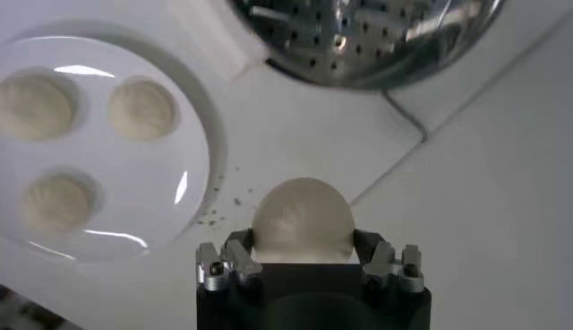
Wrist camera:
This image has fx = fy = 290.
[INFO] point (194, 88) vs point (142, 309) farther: point (142, 309)
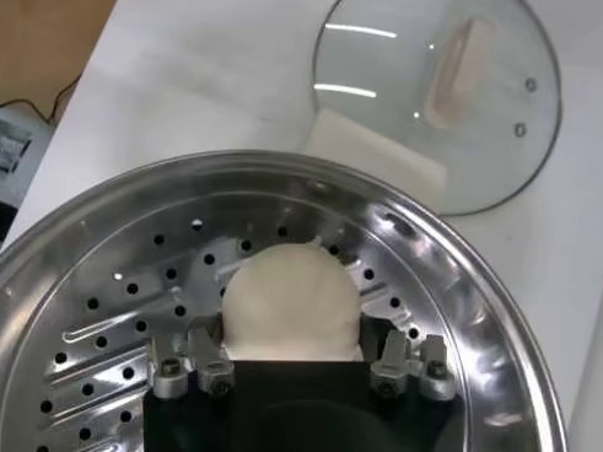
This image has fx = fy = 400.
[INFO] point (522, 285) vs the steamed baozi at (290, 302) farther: point (522, 285)
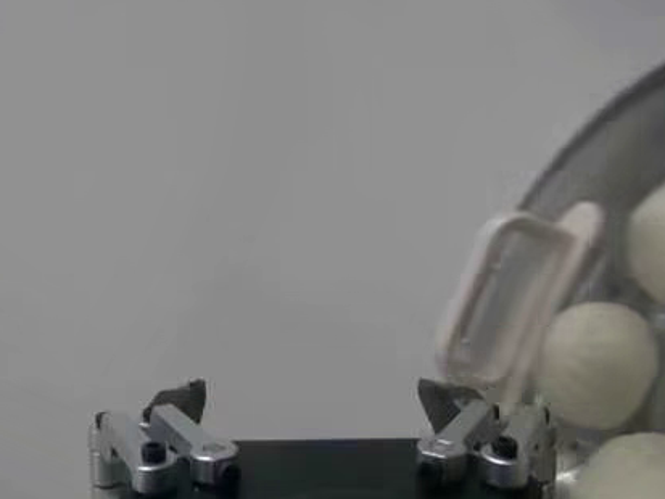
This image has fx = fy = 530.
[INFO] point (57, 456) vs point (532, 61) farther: point (532, 61)
